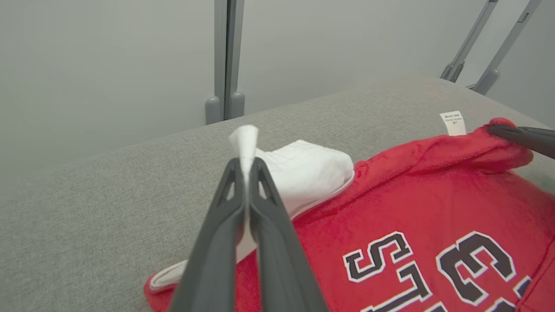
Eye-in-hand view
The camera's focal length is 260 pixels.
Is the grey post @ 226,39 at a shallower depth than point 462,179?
No.
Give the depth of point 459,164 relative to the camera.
About 32.5 cm from the camera.
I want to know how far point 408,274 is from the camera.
Roughly 22.1 cm.
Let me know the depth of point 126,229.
Maybe 22.0 cm.
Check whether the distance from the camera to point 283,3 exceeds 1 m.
No.
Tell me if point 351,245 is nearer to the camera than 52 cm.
Yes.
